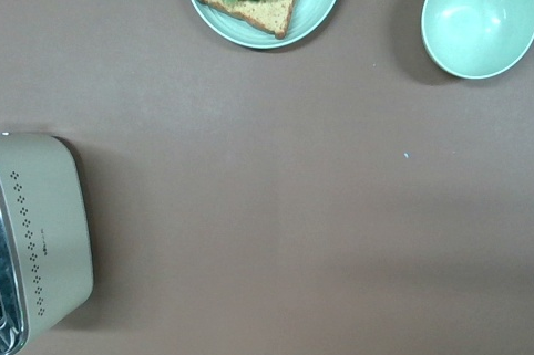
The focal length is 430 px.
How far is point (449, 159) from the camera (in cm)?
57.9
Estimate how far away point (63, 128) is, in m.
0.588
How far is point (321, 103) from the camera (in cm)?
56.8
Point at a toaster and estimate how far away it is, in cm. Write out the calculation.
Pixel: (13, 271)
Endpoints: (13, 133), (13, 354)
Size in pixels = 354 - 133 = 221 px
Real size ≈ 25.5 cm
Distance = focal length · real size / size in pixels = 430 · 25.5 / 221 = 49.6 cm
